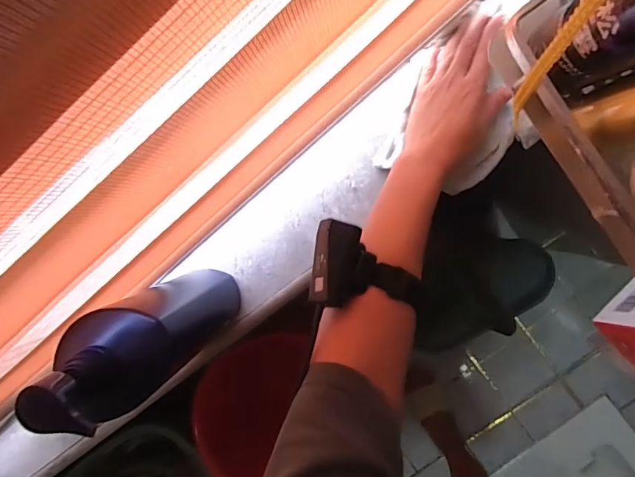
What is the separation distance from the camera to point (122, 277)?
0.361 m

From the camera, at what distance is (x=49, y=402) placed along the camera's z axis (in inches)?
11.13

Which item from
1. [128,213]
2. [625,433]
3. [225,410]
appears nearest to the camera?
[128,213]

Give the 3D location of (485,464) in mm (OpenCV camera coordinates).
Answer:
(448, 599, 1168)

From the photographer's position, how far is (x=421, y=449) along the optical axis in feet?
3.857

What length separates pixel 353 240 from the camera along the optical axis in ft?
1.200

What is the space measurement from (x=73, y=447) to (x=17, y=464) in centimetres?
7.9

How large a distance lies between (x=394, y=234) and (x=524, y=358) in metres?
0.962

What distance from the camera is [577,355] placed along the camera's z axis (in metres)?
1.137

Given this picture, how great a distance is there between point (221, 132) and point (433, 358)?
3.191 ft

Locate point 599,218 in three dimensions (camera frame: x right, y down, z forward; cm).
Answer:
(20.6, -1.4, 31.9)

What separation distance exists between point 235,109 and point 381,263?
0.188 m

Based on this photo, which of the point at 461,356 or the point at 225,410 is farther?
the point at 461,356

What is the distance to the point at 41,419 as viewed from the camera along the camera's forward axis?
11.19 inches

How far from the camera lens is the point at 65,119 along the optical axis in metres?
0.153

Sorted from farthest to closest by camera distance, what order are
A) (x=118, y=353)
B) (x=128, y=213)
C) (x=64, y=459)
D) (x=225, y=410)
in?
(x=225, y=410) > (x=64, y=459) > (x=118, y=353) > (x=128, y=213)

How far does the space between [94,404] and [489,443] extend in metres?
1.127

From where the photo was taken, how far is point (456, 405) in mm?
1154

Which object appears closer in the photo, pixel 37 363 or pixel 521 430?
pixel 37 363

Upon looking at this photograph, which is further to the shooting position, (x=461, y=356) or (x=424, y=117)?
(x=461, y=356)

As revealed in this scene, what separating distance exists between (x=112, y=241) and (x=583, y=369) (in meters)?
1.233

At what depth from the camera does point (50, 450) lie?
0.592 m

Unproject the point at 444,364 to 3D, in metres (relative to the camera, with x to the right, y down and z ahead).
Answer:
(0.330, 0.323, 1.142)
